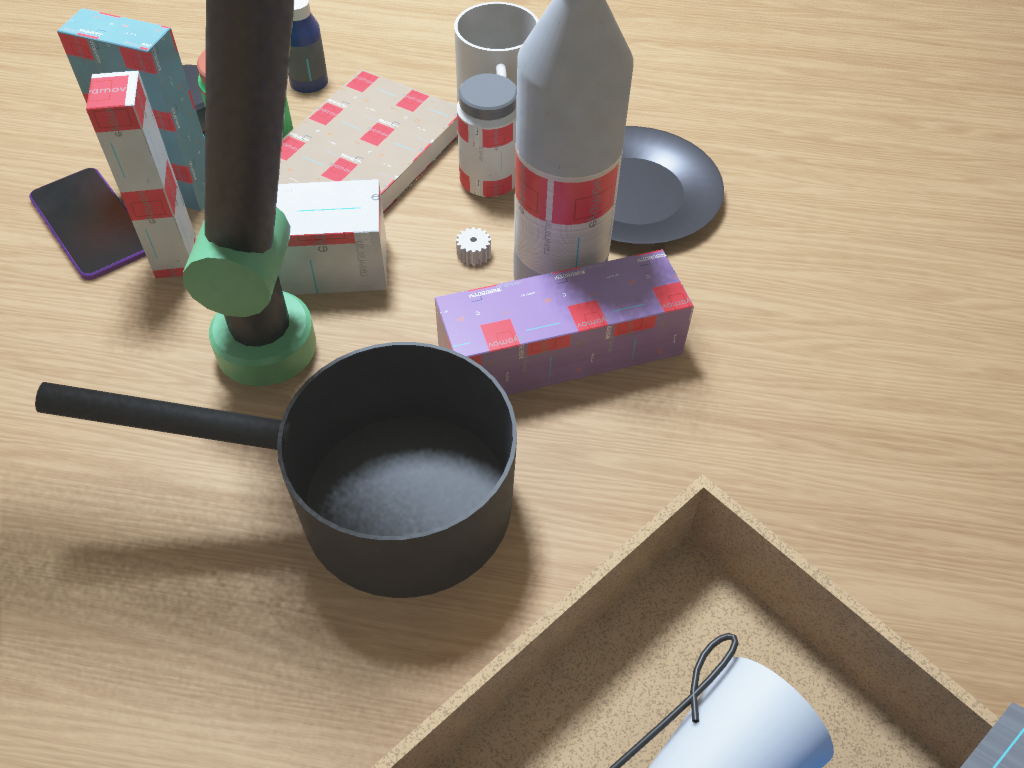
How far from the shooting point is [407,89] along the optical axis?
3.396 feet

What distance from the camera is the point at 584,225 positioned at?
802 millimetres

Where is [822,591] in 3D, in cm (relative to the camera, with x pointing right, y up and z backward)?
(20.8, -13.9, -63.9)

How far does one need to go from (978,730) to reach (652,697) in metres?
0.20

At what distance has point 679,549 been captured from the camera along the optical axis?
2.394 feet

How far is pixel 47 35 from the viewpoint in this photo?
113.2 centimetres

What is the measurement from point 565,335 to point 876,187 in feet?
1.40

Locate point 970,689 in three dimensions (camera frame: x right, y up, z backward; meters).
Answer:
(0.322, -0.214, -0.670)

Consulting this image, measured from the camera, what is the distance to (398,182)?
95.7 centimetres

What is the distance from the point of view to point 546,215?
0.80 metres

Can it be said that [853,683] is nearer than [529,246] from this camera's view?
Yes

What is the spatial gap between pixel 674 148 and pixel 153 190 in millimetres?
518

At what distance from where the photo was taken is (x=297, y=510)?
2.211 feet

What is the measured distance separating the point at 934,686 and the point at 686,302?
347 mm

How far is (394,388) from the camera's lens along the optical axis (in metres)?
0.77

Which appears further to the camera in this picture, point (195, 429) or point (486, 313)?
point (486, 313)

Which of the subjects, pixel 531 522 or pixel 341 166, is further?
pixel 341 166
